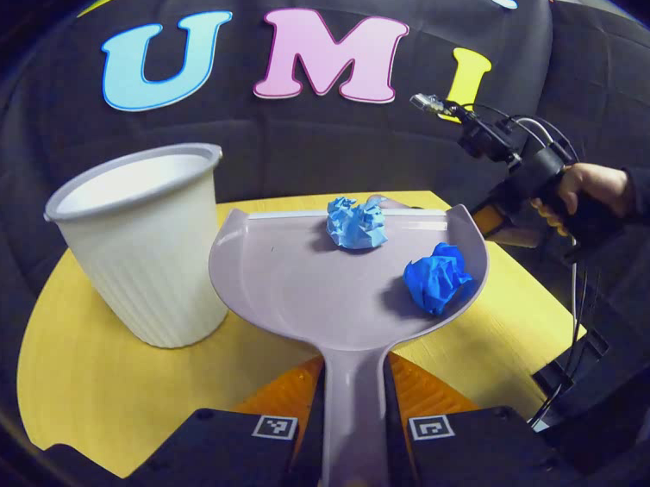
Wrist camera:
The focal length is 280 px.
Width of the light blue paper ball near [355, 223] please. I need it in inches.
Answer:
About 1.5 inches
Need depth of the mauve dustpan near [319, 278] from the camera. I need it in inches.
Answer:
About 7.0 inches
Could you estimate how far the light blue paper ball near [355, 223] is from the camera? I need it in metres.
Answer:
About 0.186 metres
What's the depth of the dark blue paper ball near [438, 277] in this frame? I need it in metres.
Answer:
About 0.154 metres
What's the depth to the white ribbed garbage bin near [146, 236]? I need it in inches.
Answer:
About 6.1 inches
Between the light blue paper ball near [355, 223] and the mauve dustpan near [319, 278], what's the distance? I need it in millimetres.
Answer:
About 49 millimetres
